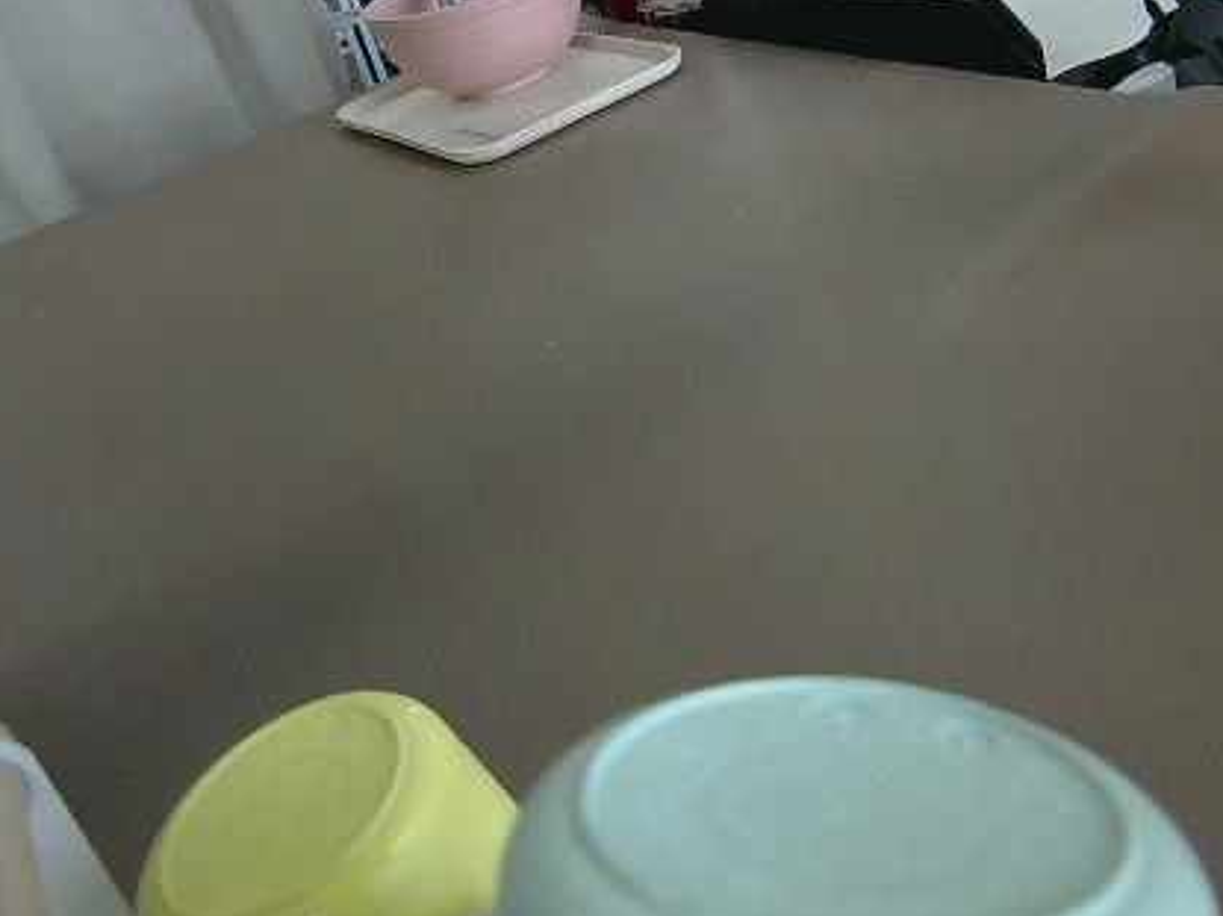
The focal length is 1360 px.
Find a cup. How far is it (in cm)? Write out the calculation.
Pixel: (343, 837)
Edges: (160, 835), (508, 835)
Size in the image = 508 − 160 = 348 px
Real size ≈ 5.9 cm
Depth = focal length × real size ÷ size in the image = 1360 × 5.9 ÷ 348 = 23.1 cm
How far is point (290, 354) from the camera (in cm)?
81.4
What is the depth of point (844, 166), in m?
0.838
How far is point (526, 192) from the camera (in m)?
0.956
